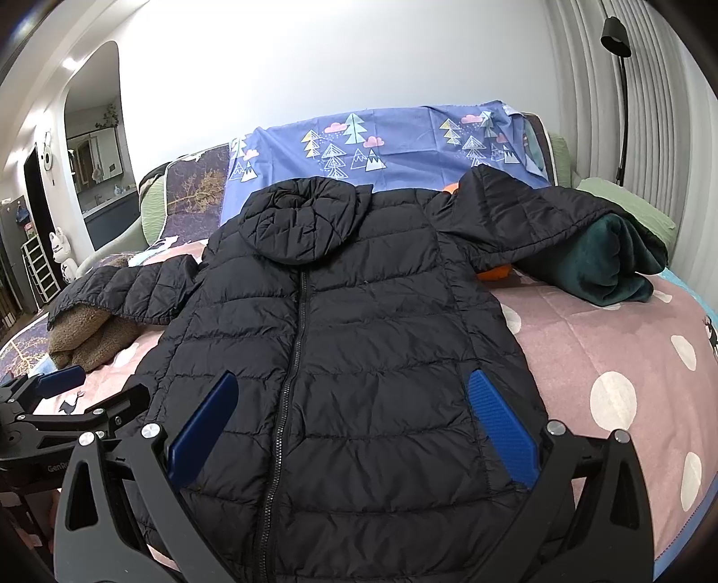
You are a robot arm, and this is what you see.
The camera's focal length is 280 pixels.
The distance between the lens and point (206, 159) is 113.3 centimeters.
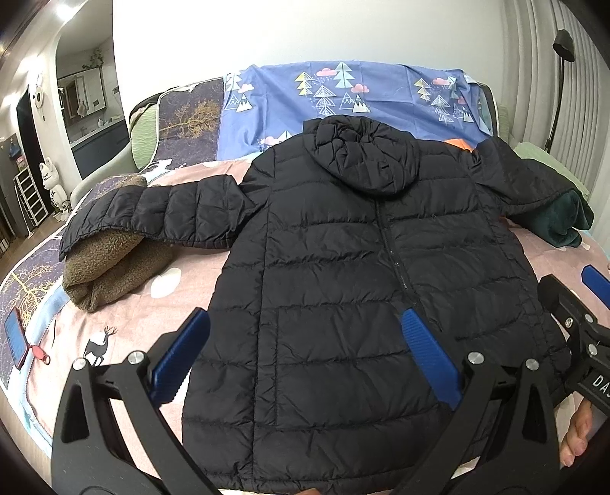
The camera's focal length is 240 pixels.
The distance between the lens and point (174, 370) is 6.9 centimeters.
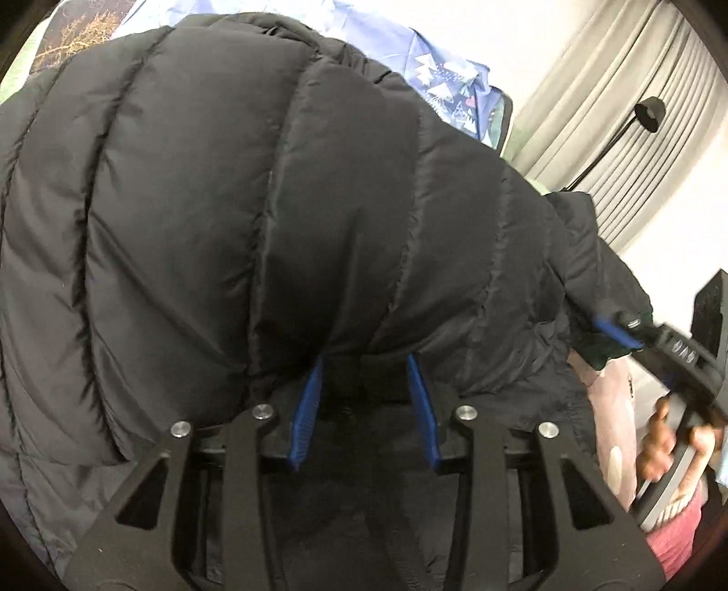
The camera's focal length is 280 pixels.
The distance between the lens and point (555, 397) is 17.3 centimeters.
